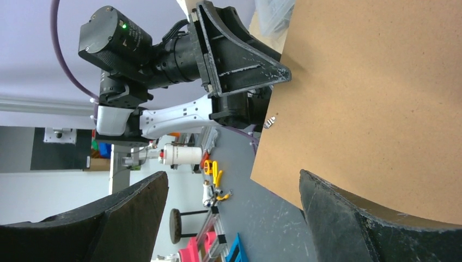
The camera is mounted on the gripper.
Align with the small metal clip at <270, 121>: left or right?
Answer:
Right.
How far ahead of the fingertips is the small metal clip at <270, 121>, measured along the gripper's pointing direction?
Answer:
152 mm.
